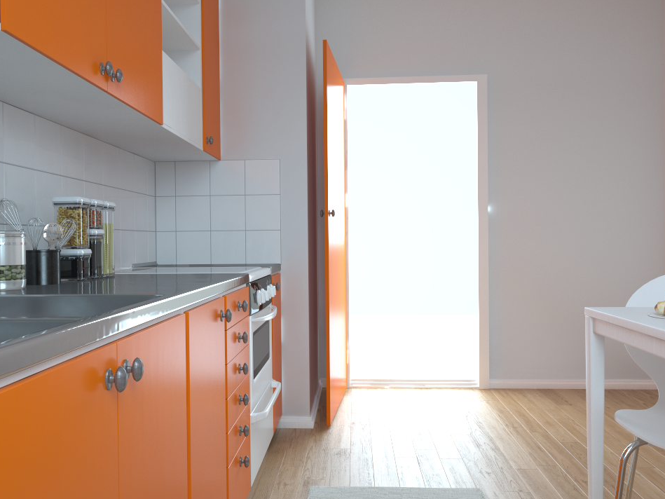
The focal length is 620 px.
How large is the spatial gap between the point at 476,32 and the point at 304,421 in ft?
8.89

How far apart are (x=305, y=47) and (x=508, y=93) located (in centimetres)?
156

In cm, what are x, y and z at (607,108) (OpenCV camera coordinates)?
(178, -92, 409)

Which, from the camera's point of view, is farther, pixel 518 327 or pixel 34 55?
pixel 518 327

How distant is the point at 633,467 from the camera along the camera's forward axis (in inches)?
80.2

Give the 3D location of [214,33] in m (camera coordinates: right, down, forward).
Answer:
(-0.60, -1.10, 3.12)

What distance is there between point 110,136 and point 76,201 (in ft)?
2.22

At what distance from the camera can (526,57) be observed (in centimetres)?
411

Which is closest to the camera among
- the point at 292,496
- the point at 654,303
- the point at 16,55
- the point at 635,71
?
the point at 16,55

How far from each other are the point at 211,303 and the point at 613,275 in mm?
3243

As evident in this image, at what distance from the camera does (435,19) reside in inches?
162

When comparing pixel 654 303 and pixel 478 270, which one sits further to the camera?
pixel 478 270

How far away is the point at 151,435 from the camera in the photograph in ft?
3.83

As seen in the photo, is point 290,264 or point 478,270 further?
point 478,270

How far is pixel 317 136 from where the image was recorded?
164 inches

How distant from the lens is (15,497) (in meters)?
0.70

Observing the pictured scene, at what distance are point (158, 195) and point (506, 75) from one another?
239 centimetres

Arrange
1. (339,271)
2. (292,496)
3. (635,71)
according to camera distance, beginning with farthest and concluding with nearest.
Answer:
(635,71), (339,271), (292,496)

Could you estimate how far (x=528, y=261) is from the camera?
4.13 metres

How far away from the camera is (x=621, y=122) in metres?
4.09

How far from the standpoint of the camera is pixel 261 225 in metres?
3.26

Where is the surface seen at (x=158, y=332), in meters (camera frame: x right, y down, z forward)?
(-0.34, 0.16, 1.22)

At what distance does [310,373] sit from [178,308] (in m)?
2.10
